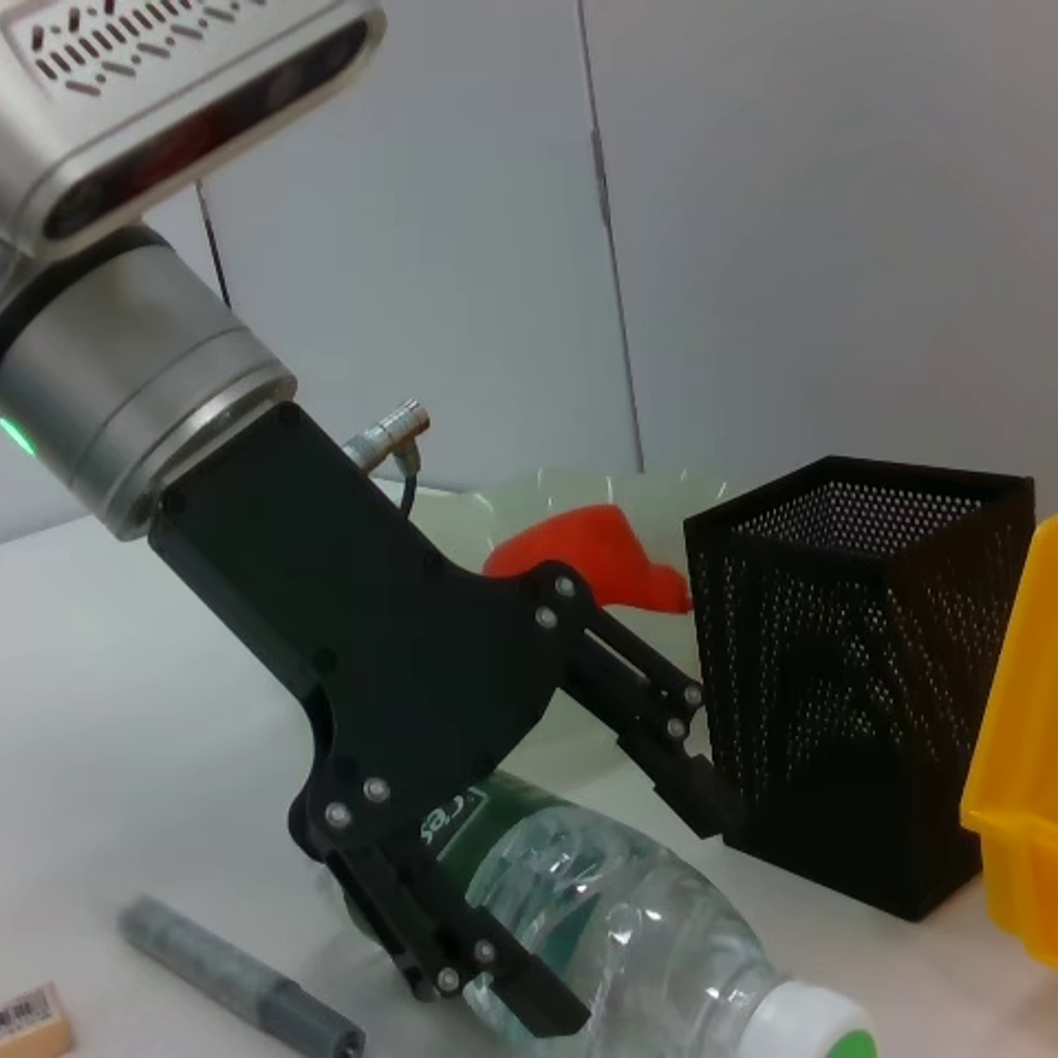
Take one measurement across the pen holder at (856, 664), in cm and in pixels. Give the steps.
Actual size ≈ 13.1 cm
Opposite edges: (821, 882), (866, 461)
Size in the image = √((866 − 821)² + (882 − 461)²) = 423 px
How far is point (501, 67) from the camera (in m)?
0.705
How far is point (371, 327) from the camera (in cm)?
86.8
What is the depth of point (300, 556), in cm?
27.6
